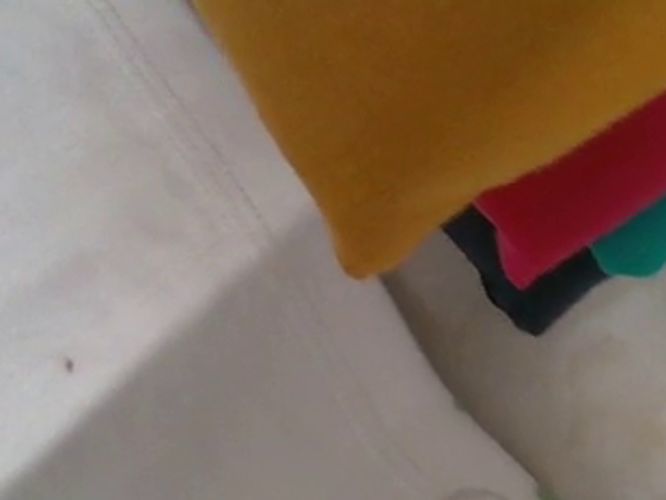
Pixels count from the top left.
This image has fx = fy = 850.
Say which is nearer to the lens: the spot at <104, 399> or the spot at <617, 360>.

the spot at <617, 360>

Say which is nearer to the lens: the spot at <240, 315> or the spot at <466, 119>.

the spot at <466, 119>

Depth to the spot at <175, 328>, please. No need to be exact.

7 inches

Please give distance of the spot at <104, 399> from the spot at <175, 328>. No need to be exact.

1 inch

How far from the camera would you say the spot at <154, 343> is? No need to be exact.

7 inches

